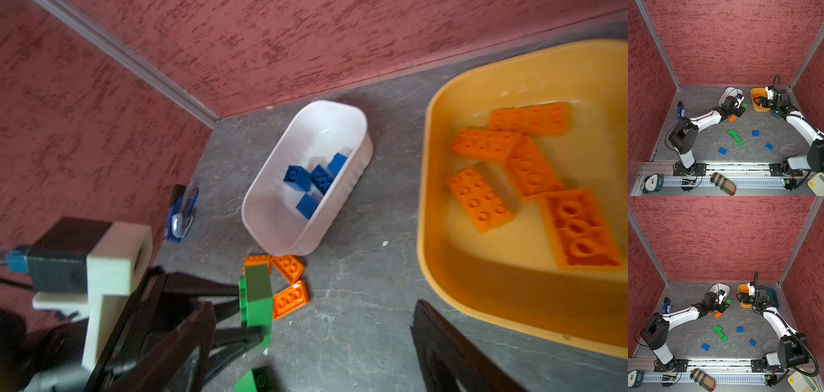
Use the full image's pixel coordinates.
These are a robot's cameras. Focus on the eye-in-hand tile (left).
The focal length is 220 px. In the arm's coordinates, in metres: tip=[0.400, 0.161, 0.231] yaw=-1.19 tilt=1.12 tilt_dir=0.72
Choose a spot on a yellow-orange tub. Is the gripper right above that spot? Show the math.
Yellow-orange tub: pixel (424, 203)
Going straight down, the gripper lands at: (417, 326)
Gap right in the picture ≈ 0.046 m
Gap up in the picture ≈ 0.101 m
Picture right, in the arm's axes = (cos(yaw), sin(yaw)) = (cos(-1.19), sin(-1.19)) = (0.372, -0.928)
Picture up, in the arm's axes = (-sin(yaw), cos(yaw)) = (0.928, 0.372)
Move = gap right × picture right + gap up × picture up = 0.046 × (0.372, -0.928) + 0.101 × (0.928, 0.372) = (0.111, -0.005) m
New position = tip + move = (0.400, 0.161) + (0.111, -0.005) = (0.511, 0.156) m
Distance to move = √(0.111² + (-0.005)²) = 0.111 m
Lined up (within 0.02 m)? 0.111 ≥ 0.02, so no
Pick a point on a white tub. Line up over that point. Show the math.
White tub: pixel (338, 191)
Going straight down, the gripper lands at: (417, 326)
Gap right in the picture ≈ -0.058 m
Gap up in the picture ≈ 0.160 m
Picture right, in the arm's axes = (cos(yaw), sin(yaw)) = (cos(-1.19), sin(-1.19)) = (0.372, -0.928)
Picture up, in the arm's axes = (-sin(yaw), cos(yaw)) = (0.928, 0.372)
Move = gap right × picture right + gap up × picture up = -0.058 × (0.372, -0.928) + 0.160 × (0.928, 0.372) = (0.127, 0.113) m
New position = tip + move = (0.400, 0.161) + (0.127, 0.113) = (0.527, 0.274) m
Distance to move = √(0.127² + 0.113²) = 0.170 m
Lined up before moving (within 0.02 m)? 0.170 ≥ 0.02, so no
